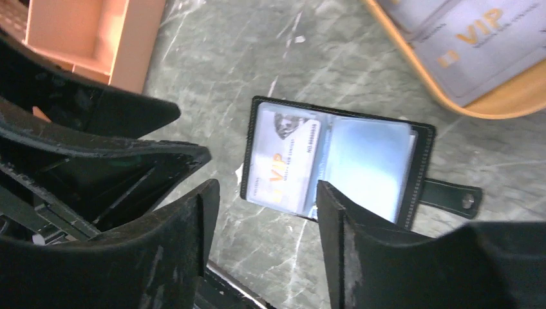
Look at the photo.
[request] Laying a cloth over one half of the frame, right or left, which half leaves the part of the black card holder located at (452, 191) uncovered?
[reply] left
[request] Compared with panning left, does panning the camera right carry less or more chance of the orange tray located at (501, 100) blocking the middle of the view?
[reply] more
